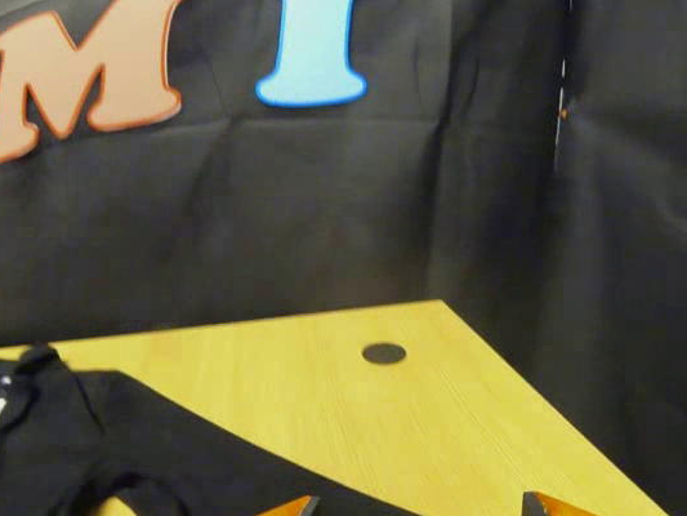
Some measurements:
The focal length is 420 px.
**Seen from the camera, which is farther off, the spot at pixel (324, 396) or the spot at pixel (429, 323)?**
The spot at pixel (429, 323).

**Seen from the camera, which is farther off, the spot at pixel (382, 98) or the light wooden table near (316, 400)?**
The spot at pixel (382, 98).

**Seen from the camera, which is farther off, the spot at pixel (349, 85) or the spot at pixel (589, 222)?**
The spot at pixel (589, 222).

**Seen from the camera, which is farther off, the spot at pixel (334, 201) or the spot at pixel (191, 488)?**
The spot at pixel (334, 201).

